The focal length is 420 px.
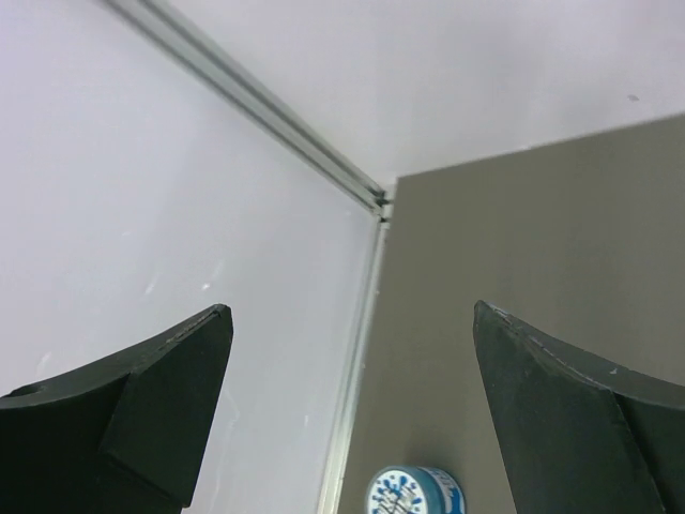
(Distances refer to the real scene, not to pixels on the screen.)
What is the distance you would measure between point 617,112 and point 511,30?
0.487ft

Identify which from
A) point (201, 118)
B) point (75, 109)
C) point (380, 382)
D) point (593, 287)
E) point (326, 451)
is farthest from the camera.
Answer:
point (326, 451)

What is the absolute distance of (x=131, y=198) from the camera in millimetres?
390

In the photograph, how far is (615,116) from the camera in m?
0.41

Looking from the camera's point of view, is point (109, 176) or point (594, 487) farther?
point (109, 176)

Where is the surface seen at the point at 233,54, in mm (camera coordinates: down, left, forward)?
(-217, 122, 442)

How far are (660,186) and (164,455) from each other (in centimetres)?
45.1

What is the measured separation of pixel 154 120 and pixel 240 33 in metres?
0.12

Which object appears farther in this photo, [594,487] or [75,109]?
[75,109]

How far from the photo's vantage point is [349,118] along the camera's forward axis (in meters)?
0.50

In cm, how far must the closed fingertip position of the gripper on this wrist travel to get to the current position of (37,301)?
31.0

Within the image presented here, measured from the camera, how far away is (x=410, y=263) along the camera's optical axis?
0.53 meters

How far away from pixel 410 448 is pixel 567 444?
1.277 ft

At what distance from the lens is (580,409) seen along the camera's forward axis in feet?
0.25

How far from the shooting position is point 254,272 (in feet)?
1.61

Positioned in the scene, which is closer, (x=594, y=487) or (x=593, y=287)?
(x=594, y=487)

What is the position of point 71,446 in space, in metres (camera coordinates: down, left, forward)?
(0.030, 0.044, 0.065)

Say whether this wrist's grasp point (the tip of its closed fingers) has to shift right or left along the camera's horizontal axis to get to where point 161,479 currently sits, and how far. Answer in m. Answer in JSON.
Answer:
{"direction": "left", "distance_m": 0.044}

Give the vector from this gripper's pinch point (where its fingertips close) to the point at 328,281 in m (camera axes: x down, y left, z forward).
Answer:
(0.013, 0.028, 0.430)

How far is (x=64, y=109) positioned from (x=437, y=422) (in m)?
0.45

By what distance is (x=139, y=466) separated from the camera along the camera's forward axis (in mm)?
86

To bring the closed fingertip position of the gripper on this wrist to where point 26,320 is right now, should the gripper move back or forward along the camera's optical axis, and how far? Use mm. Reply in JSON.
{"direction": "forward", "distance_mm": 176}

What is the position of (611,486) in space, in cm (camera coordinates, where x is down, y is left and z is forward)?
(3.9, -4.5, 7.0)

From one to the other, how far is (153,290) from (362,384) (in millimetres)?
261

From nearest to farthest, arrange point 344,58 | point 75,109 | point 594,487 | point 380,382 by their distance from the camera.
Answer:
point 594,487 → point 75,109 → point 344,58 → point 380,382

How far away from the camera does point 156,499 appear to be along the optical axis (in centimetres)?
9.3

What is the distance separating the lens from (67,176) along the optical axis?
0.35 metres
